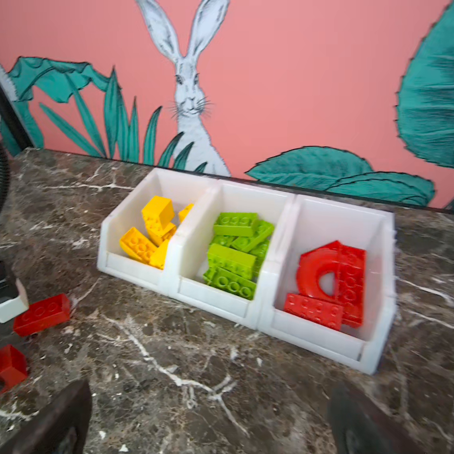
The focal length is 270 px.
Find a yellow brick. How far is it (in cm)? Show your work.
Location: (159, 209)
Opposite edges: (154, 196), (162, 230)
Size in the image = √((162 - 154)² + (230 - 196)²) = 35 px
True size ≈ 5.3 cm
Distance from the camera = focal length × true size / size in the image = 270 × 5.3 / 35 = 40.9 cm
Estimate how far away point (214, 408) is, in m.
0.287
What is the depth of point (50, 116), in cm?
69.2
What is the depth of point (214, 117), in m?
0.536
